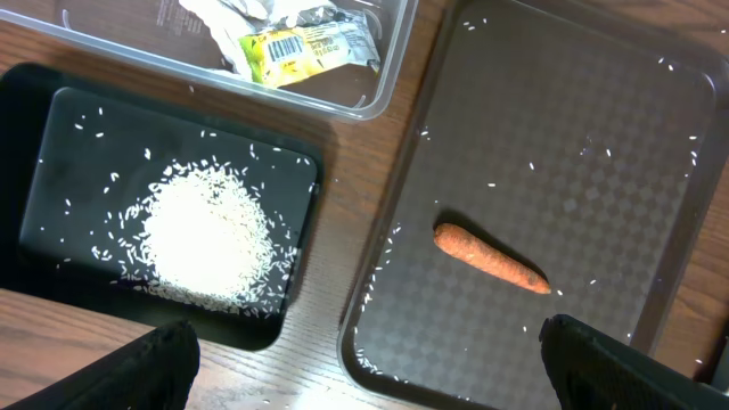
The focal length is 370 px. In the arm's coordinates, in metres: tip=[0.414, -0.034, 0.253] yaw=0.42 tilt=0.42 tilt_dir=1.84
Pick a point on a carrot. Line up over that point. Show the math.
Carrot: pixel (457, 243)
Where the gripper would land: (347, 229)
Offset right in the picture ≈ 0.097 m
Offset up in the picture ≈ -0.007 m
Picture right, in the arm's axes = (cos(yaw), sin(yaw)) = (cos(0.42), sin(0.42)) = (0.913, 0.408)
Picture up, in the arm's axes = (-sin(yaw), cos(yaw)) = (-0.408, 0.913)
Move = offset right × picture right + offset up × picture up = 0.097 × (0.913, 0.408) + (-0.007) × (-0.408, 0.913) = (0.091, 0.033) m
Target = tip + move = (0.414, -0.034) + (0.091, 0.033) = (0.505, -0.001) m
Length of the move = √(0.091² + 0.033²) = 0.097 m
Lined up before the move (within 0.02 m)? 0.097 ≥ 0.02, so no
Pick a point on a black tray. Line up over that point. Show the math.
Black tray: pixel (573, 104)
Where the gripper would land: (347, 229)
Offset right in the picture ≈ 0.216 m
Offset up in the picture ≈ 0.125 m
Picture right, in the arm's axes = (cos(yaw), sin(yaw)) = (cos(0.42), sin(0.42)) = (0.913, 0.408)
Picture up, in the arm's axes = (-sin(yaw), cos(yaw)) = (-0.408, 0.913)
Move = offset right × picture right + offset up × picture up = 0.216 × (0.913, 0.408) + 0.125 × (-0.408, 0.913) = (0.146, 0.202) m
Target = tip + move = (0.414, -0.034) + (0.146, 0.202) = (0.560, 0.168) m
Length of the move = √(0.146² + 0.202²) = 0.249 m
Lined up before the move (within 0.02 m)? 0.249 ≥ 0.02, so no
